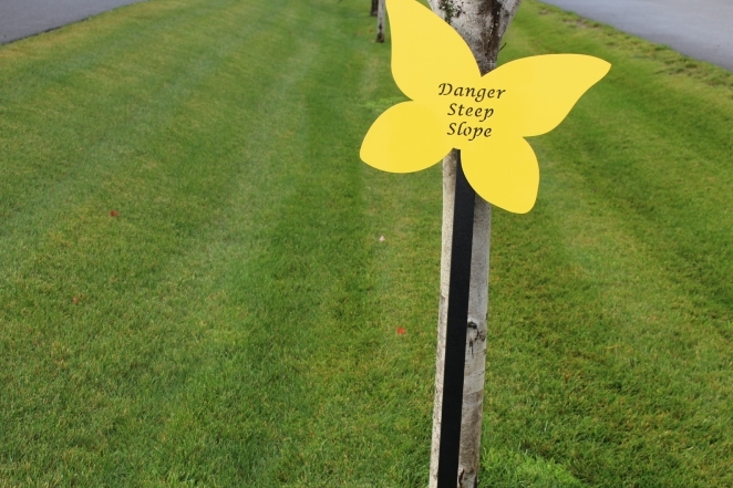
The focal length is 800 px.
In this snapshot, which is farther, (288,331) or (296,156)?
(296,156)

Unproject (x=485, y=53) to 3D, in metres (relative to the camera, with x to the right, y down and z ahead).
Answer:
(0.35, -0.56, 2.34)

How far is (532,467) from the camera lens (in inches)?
133

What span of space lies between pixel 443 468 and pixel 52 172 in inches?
179

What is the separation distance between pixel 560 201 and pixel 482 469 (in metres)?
3.68

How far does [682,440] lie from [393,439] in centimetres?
133

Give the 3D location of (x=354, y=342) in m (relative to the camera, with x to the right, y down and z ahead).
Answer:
(-0.06, 0.55, 4.42)

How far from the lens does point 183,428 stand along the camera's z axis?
3564 mm

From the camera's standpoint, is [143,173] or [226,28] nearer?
[143,173]

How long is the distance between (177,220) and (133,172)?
865 millimetres

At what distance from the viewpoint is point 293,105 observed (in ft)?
30.9

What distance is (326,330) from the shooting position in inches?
179

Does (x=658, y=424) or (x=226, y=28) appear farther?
(x=226, y=28)

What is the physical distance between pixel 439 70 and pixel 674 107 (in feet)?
23.2

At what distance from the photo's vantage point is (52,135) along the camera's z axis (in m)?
6.59

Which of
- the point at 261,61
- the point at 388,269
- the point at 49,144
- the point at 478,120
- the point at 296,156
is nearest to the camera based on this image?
the point at 478,120

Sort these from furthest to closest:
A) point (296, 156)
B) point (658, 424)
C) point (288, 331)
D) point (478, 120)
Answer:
point (296, 156) > point (288, 331) > point (658, 424) > point (478, 120)

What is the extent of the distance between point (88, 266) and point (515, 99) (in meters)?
3.39

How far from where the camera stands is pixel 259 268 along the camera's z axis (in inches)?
205

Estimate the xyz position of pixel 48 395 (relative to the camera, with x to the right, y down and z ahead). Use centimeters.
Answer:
(-145, 69, 366)

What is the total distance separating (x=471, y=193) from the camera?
89.7 inches

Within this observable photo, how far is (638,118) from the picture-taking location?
27.8 feet

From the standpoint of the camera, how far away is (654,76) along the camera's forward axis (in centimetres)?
974
